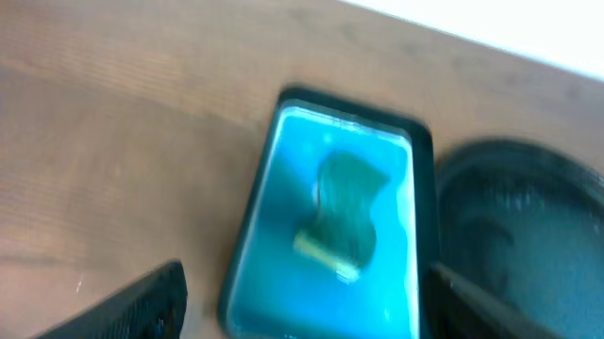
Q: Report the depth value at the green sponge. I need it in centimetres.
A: 27.7 centimetres
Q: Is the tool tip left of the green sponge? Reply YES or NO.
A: YES
